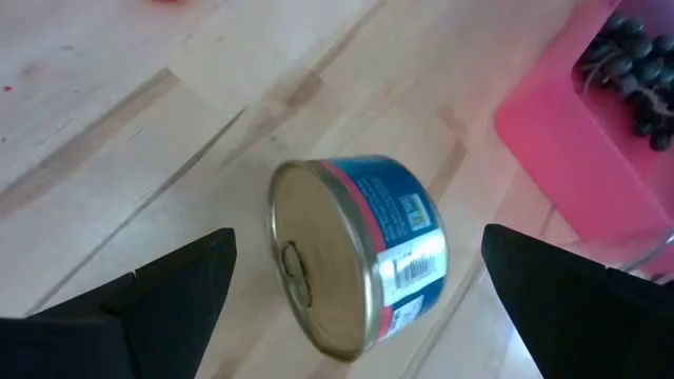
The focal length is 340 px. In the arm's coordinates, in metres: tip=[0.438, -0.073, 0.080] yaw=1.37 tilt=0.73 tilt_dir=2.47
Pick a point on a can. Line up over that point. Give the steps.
Can: at (361, 253)
Spot straight below the gripper: (363, 245)
Offset right in the picture ≈ -0.001 m
Offset up in the picture ≈ -0.002 m
Picture right, in the arm's axes = (cos(yaw), sin(yaw)) = (cos(1.37), sin(1.37)) = (0.199, 0.980)
Picture up, in the arm's axes = (-sin(yaw), cos(yaw)) = (-0.980, 0.199)
Move = offset right × picture right + offset up × picture up = -0.001 × (0.199, 0.980) + (-0.002) × (-0.980, 0.199) = (0.002, -0.001) m
New position = tip + move = (0.438, -0.073) + (0.002, -0.001) = (0.440, -0.074) m
Distance to move = √(0.002² + (-0.001)²) = 0.002 m
Lined up before moving (within 0.02 m)? 0.002 < 0.02, so yes
